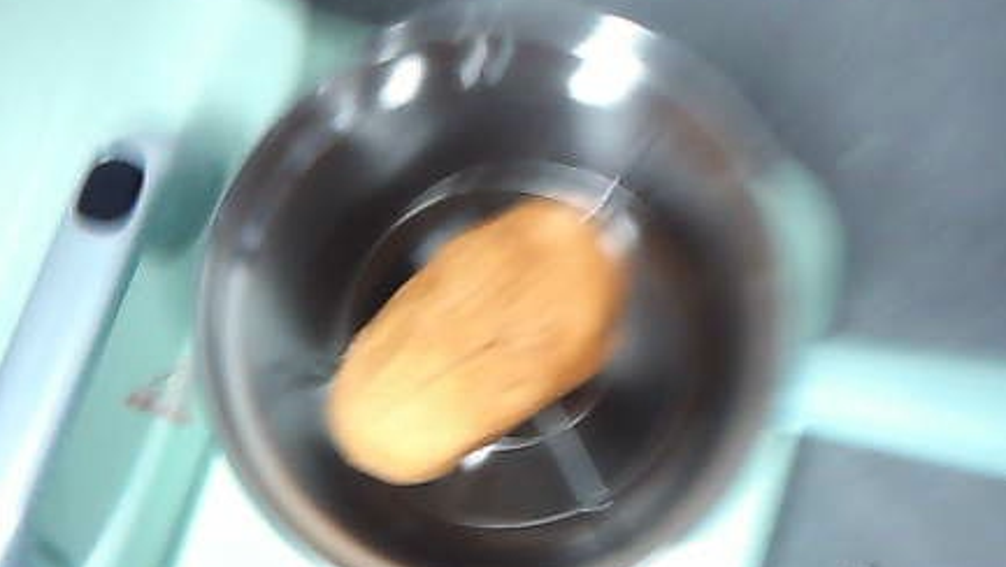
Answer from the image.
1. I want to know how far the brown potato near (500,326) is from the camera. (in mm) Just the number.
265
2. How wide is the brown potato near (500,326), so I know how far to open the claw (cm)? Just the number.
4.6
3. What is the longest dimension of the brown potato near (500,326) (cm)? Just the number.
8.7
